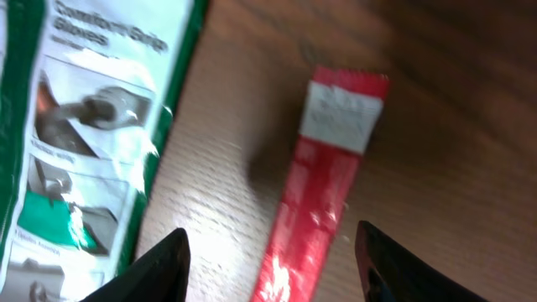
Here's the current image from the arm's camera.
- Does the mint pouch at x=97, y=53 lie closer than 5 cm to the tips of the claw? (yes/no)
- no
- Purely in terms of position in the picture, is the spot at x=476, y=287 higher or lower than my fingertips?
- lower
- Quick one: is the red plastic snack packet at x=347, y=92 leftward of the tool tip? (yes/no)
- no
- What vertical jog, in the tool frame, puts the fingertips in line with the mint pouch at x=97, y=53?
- 6.0 cm up
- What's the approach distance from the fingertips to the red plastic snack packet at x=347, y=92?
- 5.0 cm
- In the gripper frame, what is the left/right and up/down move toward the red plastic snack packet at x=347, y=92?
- 3.6 cm right / 4.4 cm up
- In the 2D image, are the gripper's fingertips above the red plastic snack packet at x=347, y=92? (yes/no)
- no
